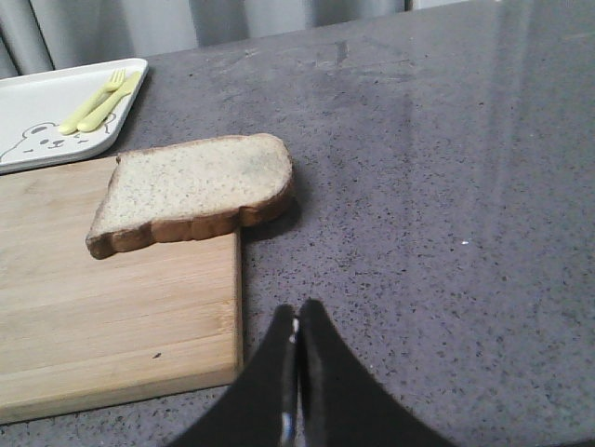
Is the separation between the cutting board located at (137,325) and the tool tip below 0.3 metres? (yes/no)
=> Yes.
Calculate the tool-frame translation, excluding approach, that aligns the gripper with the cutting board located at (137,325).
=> Left: 0.090 metres / down: 0.075 metres.
